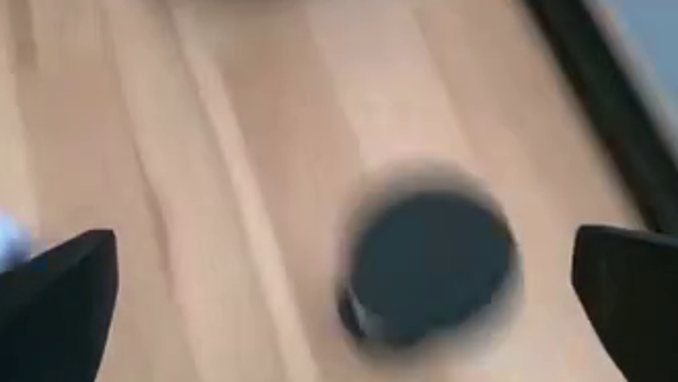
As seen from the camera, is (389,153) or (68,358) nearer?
(68,358)

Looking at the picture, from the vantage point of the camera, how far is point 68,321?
88 millimetres

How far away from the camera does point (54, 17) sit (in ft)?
1.02

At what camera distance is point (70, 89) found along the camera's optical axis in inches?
11.82

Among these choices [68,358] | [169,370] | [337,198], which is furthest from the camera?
[337,198]

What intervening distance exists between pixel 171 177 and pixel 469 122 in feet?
0.44

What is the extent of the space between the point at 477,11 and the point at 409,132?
72mm

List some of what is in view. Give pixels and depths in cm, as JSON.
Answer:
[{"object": "dark cylinder", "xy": [428, 268], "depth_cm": 18.1}]

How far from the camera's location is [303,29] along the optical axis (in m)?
0.31

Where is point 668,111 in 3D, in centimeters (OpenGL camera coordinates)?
(14.0, 3.4, -29.2)

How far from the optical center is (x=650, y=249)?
3.65 inches

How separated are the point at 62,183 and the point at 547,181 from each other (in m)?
0.21

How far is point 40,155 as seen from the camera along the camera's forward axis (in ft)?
0.95

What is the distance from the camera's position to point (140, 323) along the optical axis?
270 millimetres

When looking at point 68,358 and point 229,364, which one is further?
point 229,364

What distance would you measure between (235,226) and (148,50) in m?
0.10

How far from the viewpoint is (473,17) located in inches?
12.48

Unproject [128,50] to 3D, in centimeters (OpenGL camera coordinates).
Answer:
(-10.0, 6.7, -30.7)
